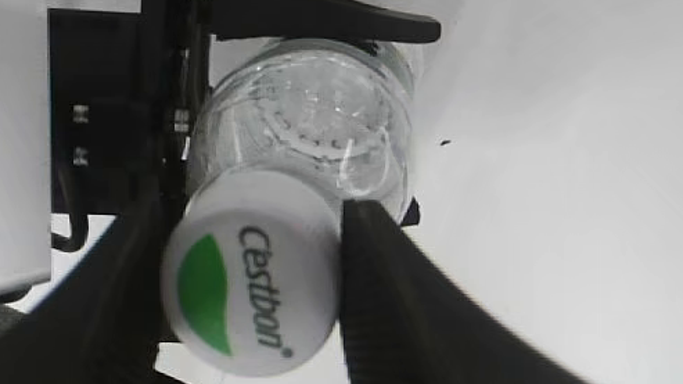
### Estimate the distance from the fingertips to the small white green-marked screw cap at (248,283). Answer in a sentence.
I estimate 1.6 centimeters.

